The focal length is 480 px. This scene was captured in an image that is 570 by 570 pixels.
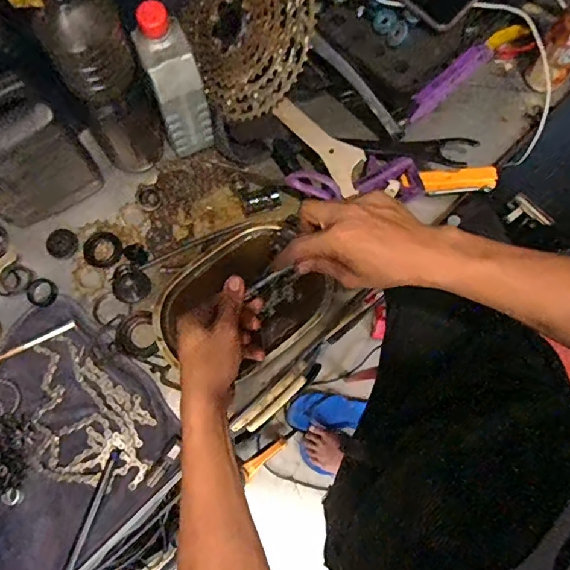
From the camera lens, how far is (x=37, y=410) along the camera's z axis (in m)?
0.562

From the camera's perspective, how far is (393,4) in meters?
0.622

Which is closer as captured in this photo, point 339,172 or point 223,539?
point 223,539

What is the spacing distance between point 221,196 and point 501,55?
432mm

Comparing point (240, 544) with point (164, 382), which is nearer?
point (240, 544)

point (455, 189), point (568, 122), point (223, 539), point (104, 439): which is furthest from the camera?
point (568, 122)

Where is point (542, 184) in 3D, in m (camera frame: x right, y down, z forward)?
(0.527, -0.202, 1.021)

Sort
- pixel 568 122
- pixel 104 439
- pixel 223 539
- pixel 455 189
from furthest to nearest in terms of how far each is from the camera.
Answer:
pixel 568 122 → pixel 455 189 → pixel 104 439 → pixel 223 539

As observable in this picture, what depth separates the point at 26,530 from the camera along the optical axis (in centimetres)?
51.7

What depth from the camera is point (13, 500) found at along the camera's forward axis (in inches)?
20.78

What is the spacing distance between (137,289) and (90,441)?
0.190 m

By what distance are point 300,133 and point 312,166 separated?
4.2 centimetres

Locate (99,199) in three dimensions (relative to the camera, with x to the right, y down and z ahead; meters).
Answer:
(-0.242, -0.109, 0.635)

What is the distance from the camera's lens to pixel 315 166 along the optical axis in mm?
616

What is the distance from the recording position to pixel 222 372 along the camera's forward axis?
45.1 centimetres

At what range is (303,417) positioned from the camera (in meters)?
1.333

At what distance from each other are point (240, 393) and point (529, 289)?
31.7cm

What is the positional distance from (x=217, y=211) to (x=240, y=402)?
251mm

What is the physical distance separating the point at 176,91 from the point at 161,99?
0.063 feet

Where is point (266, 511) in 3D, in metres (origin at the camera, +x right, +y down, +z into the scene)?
(-0.051, 0.618, 1.264)

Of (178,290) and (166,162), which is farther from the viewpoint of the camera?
(166,162)

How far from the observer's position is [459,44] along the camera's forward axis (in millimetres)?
596

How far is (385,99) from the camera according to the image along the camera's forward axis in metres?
0.620
